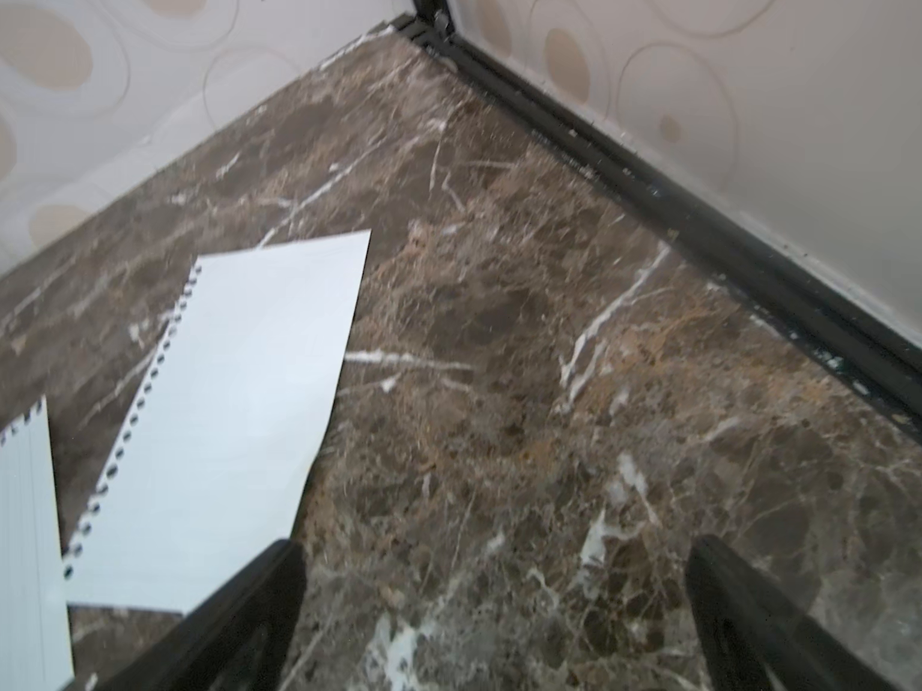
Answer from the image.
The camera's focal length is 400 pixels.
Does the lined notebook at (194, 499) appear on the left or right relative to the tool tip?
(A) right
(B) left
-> B
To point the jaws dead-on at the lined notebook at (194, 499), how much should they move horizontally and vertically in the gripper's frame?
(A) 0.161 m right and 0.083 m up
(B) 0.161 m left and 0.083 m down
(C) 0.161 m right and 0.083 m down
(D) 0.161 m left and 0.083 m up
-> B
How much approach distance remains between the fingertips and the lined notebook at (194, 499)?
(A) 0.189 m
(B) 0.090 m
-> B
